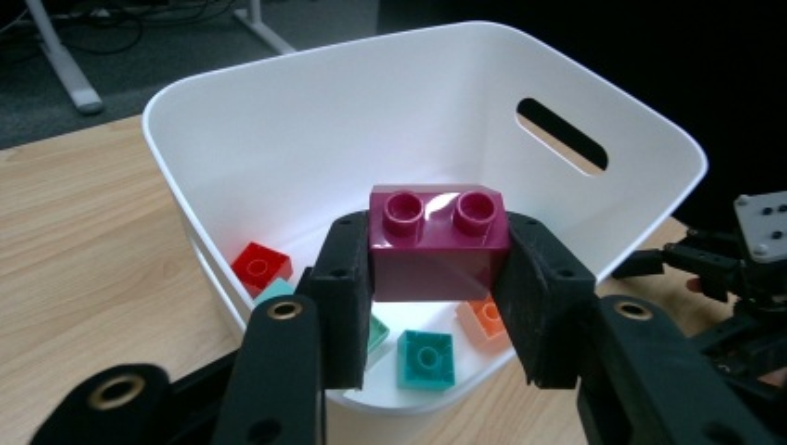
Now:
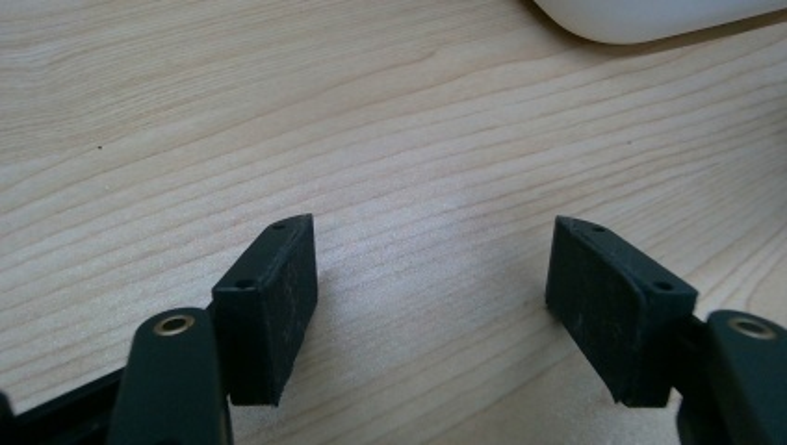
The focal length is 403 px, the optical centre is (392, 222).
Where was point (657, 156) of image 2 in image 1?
out of view
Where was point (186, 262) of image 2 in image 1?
out of view
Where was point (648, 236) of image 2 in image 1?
out of view
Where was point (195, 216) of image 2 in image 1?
out of view
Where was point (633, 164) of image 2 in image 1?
out of view
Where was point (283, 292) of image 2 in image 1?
on the gripper
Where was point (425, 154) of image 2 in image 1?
out of view
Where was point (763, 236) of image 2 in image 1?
out of view
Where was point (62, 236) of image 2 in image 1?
out of view
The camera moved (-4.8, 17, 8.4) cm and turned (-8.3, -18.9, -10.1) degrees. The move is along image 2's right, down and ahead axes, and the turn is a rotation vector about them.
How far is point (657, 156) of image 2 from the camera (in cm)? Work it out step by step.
In image 1: out of view, so can't triangulate
Depth ≈ 13.2 cm
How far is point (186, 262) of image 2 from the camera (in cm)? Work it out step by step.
In image 1: out of view, so can't triangulate
Depth ≈ 11.0 cm
